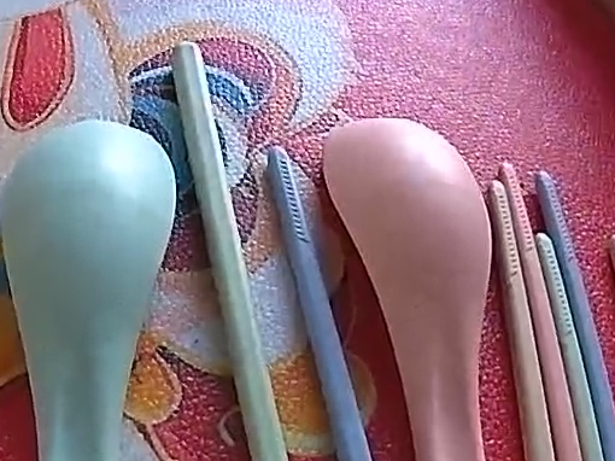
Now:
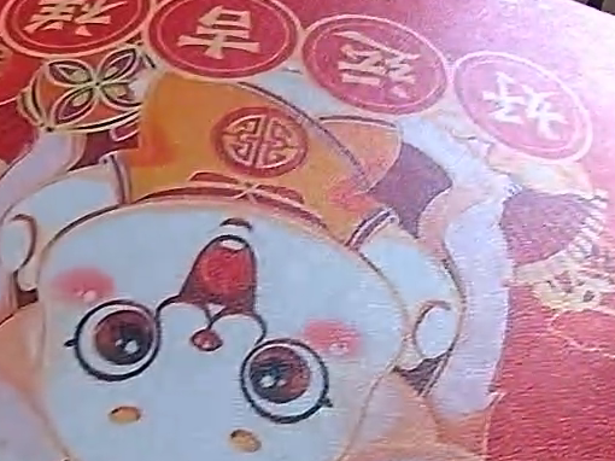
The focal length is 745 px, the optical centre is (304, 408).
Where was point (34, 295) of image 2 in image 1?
out of view
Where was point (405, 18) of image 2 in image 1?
out of view
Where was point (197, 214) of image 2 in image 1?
out of view
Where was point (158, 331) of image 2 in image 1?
out of view
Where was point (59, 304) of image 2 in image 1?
out of view
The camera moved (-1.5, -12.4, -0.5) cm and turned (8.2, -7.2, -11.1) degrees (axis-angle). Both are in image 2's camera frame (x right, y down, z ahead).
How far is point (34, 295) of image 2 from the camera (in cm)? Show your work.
Match in image 1: out of view, so can't triangulate
Estimated depth ≈ 22.7 cm
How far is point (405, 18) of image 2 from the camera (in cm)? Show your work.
Match in image 1: out of view, so can't triangulate
Estimated depth ≈ 34.5 cm
